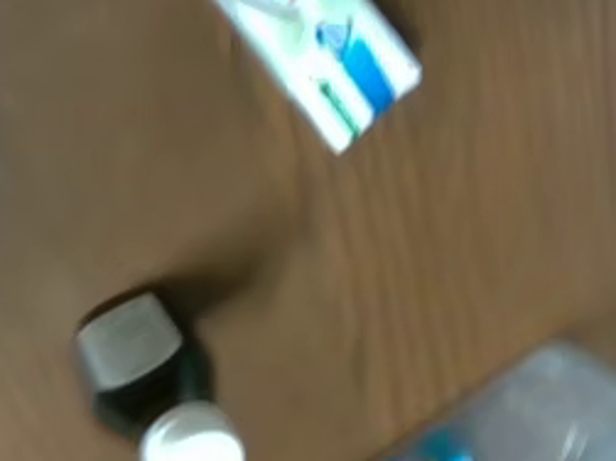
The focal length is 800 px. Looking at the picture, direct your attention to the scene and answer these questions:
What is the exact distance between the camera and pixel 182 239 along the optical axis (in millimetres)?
365

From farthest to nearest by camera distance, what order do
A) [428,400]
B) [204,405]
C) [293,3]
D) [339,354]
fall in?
[428,400]
[339,354]
[293,3]
[204,405]

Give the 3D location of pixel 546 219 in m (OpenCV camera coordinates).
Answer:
(0.138, -0.006, 0.456)

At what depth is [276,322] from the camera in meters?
0.401

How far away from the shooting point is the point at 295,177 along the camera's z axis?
14.88 inches

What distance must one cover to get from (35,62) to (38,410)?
0.509 ft

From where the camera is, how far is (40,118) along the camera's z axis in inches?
12.59

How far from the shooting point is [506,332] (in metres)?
0.474

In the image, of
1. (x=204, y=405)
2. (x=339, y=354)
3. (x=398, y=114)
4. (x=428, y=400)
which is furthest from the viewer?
(x=428, y=400)

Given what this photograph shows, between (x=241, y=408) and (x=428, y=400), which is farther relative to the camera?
(x=428, y=400)

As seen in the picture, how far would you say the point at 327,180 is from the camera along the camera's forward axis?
0.386 m

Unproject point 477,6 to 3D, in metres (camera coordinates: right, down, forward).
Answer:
(0.083, -0.110, 0.388)

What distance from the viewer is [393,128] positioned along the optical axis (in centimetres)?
39.2

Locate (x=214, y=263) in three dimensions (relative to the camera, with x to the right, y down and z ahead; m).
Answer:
(-0.043, 0.015, 0.375)

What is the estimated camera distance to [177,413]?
0.283 meters

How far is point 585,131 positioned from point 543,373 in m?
0.144

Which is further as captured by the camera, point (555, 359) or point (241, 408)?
point (555, 359)

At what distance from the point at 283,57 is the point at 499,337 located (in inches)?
9.23

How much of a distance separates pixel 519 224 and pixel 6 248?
0.887 ft

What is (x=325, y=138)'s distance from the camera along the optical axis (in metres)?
0.378

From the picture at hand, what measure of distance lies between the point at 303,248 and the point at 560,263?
17.3 cm

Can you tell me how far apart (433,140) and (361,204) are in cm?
4.9

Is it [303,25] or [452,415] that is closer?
[303,25]
